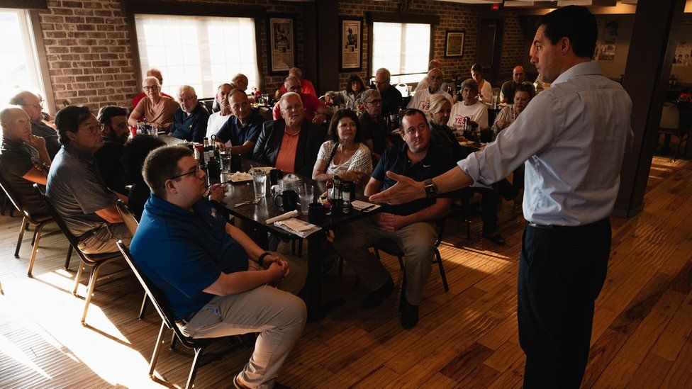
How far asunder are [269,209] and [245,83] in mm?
4340

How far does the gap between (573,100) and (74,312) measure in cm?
322

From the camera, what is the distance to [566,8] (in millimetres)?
1514

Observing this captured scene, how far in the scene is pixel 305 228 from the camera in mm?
2375

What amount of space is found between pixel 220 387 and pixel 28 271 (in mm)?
2243

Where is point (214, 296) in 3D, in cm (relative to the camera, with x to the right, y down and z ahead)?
(-61, 47, 207)

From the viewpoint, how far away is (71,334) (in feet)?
9.16

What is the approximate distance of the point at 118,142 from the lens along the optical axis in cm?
352

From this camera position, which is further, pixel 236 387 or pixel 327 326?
pixel 327 326

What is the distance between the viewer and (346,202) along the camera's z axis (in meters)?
2.61

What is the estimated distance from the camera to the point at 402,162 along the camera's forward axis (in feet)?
9.82

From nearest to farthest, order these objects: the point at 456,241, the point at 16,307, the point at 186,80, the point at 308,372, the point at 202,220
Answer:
1. the point at 202,220
2. the point at 308,372
3. the point at 16,307
4. the point at 456,241
5. the point at 186,80

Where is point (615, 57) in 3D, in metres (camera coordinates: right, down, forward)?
(7.28, -3.70, 12.07)

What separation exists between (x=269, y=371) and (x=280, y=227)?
0.72 m

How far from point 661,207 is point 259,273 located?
4.87 m

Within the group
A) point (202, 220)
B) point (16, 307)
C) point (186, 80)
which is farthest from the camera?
point (186, 80)

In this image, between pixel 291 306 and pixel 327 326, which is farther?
pixel 327 326

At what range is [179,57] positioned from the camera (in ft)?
22.7

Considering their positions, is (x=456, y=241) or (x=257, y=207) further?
(x=456, y=241)

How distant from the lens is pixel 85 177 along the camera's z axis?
108 inches

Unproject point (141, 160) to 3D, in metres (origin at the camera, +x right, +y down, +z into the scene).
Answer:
(-1.26, -0.21, 2.75)

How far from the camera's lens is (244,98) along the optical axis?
425 cm

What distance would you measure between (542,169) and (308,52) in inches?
289
